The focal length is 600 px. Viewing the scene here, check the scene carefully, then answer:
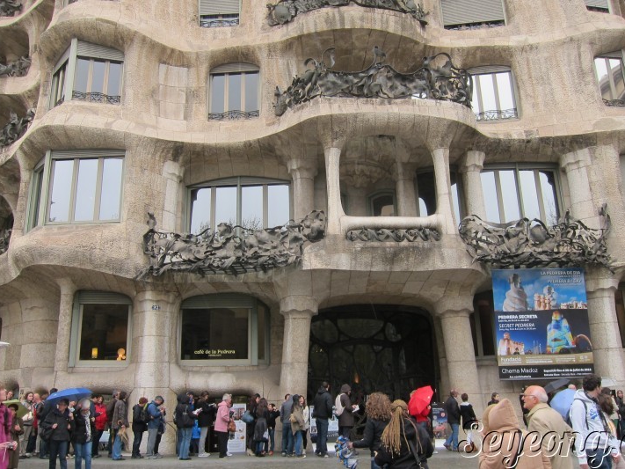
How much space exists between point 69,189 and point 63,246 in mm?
2063

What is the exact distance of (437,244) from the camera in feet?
52.4

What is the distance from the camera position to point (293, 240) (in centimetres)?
1595

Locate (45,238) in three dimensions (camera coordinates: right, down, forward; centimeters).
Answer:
(-727, 10, 1638)

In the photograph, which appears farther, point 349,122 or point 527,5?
point 527,5

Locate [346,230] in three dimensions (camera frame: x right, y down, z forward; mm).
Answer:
(921, -95, 16051)

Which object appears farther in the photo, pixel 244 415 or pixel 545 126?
pixel 545 126

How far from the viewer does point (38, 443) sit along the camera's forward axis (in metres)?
15.8

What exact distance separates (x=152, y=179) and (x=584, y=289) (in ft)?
42.4

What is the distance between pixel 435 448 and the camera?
14561 mm

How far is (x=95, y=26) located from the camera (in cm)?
1827

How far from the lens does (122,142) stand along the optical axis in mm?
17564

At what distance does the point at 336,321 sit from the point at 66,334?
8234mm

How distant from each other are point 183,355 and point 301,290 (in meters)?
4.25

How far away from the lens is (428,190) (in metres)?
19.4

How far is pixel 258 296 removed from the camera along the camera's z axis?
17.7 meters

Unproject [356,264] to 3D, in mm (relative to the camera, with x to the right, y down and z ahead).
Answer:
(1161, 788, 15782)

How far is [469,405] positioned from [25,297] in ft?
43.7

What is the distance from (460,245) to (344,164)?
16.1ft

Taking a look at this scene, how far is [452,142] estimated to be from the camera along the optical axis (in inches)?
711

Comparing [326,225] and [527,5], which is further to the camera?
[527,5]
